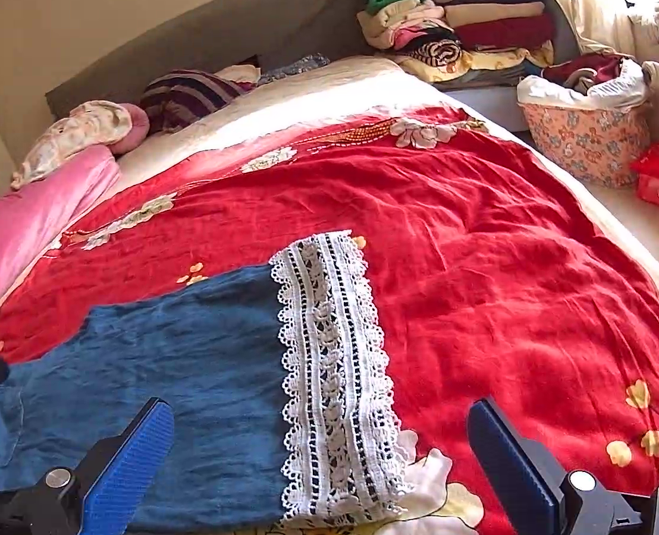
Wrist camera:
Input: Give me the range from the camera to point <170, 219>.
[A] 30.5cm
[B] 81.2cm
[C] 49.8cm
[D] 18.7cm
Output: C
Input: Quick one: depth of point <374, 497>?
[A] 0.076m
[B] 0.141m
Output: B
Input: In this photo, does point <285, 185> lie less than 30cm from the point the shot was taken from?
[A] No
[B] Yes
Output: A
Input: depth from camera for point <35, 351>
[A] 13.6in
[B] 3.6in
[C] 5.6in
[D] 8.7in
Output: A
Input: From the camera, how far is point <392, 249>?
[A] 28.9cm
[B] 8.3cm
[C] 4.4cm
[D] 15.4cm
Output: A
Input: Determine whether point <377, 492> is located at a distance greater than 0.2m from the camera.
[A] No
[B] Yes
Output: A
